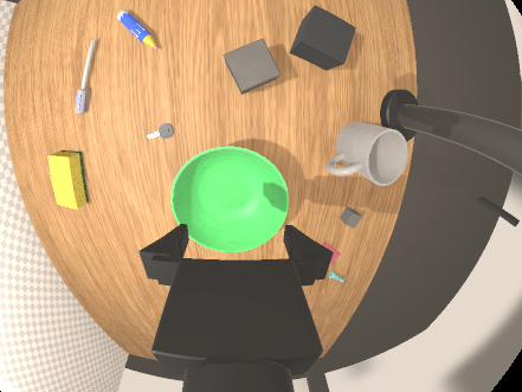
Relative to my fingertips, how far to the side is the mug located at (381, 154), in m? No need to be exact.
Right 0.22 m

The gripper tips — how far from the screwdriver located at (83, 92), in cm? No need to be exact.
About 31 cm

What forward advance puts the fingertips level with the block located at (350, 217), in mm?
About 116 mm

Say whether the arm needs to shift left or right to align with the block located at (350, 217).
Right

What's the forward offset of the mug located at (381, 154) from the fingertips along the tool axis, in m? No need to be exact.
About 0.11 m

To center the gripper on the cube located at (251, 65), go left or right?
Right

